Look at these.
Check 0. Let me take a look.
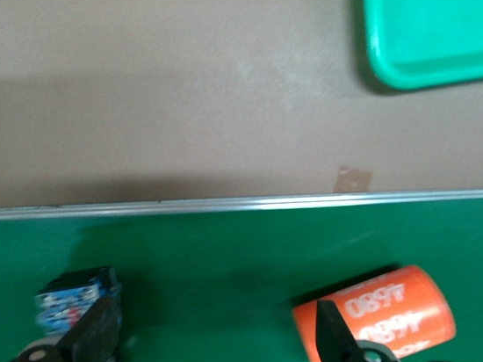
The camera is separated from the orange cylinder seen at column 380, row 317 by 19.4 cm.
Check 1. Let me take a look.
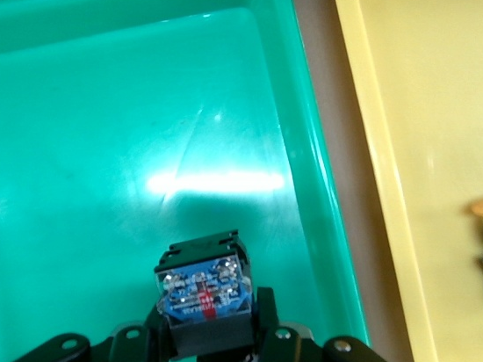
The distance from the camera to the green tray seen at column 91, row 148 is 22.9 cm.
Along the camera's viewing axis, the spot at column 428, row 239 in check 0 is 22.1 cm out.
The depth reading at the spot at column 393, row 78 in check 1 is 23.7 cm.
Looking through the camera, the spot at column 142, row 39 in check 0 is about 25.7 cm away.
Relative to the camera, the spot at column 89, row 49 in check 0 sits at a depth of 25.6 cm.
